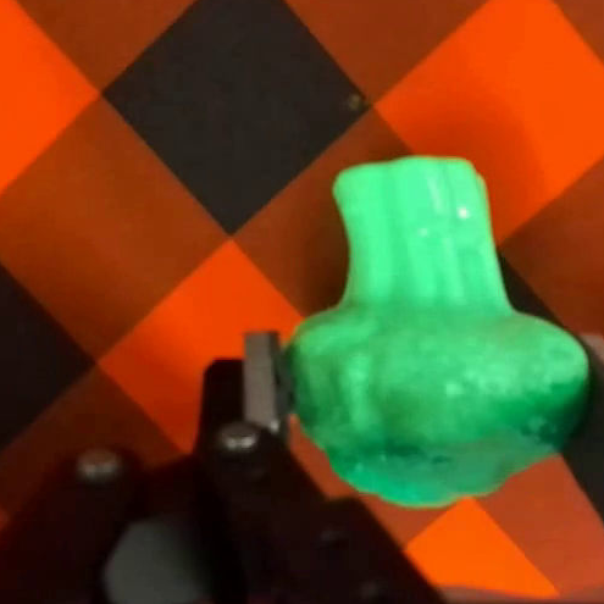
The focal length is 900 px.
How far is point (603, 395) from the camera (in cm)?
14.8
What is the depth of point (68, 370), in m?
0.21
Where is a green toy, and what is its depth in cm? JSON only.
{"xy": [438, 376], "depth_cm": 14.3}
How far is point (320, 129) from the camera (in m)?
0.19
